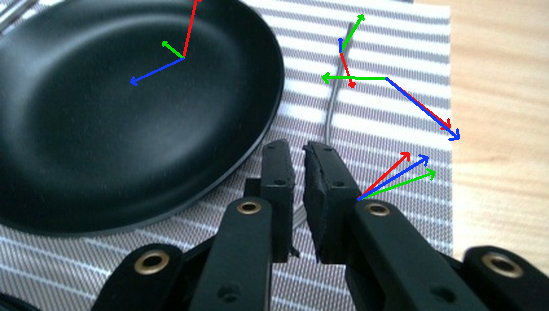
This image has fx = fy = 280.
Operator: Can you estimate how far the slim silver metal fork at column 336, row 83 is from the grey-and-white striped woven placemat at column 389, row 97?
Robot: 1.6 inches.
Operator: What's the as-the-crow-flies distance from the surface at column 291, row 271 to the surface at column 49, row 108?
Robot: 7.7 inches.
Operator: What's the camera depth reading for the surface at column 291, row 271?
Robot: 6.0 inches.
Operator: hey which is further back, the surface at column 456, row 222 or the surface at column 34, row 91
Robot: The surface at column 34, row 91.
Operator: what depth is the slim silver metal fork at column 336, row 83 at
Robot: 8.2 inches.
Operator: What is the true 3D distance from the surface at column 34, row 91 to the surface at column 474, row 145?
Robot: 12.1 inches.
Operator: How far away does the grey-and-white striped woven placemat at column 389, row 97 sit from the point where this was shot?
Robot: 8.1 inches.
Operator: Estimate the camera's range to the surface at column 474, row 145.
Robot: 7.3 inches.
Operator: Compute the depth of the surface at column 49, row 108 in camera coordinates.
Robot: 7.7 inches.
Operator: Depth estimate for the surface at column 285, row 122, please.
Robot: 7.7 inches.
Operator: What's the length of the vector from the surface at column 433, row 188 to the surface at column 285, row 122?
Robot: 4.0 inches.
